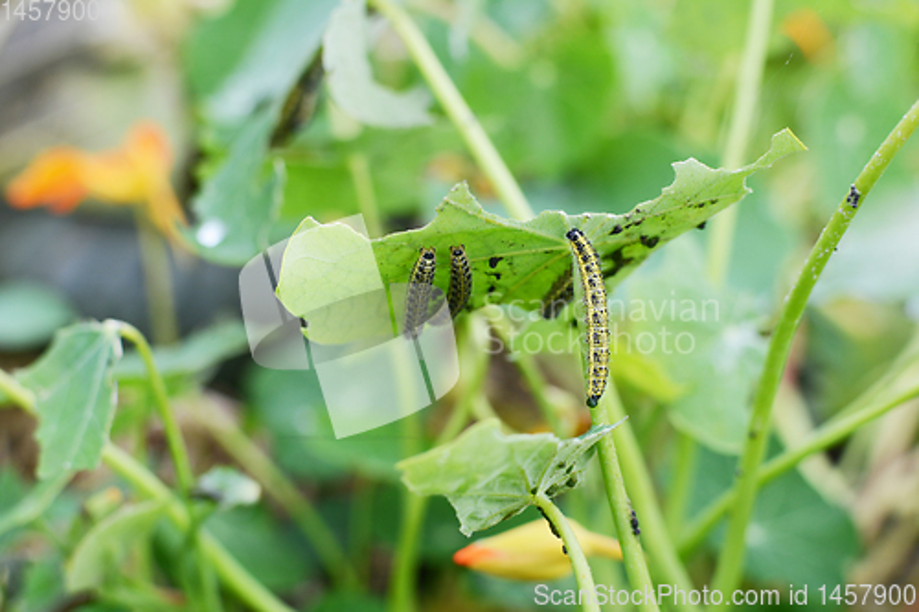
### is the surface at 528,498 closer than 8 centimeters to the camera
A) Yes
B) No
B

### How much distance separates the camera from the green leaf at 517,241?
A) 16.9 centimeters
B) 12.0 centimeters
A

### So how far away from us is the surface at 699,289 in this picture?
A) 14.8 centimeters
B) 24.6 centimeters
B

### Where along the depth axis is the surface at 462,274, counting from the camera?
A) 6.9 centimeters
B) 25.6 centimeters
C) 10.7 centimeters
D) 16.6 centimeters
D

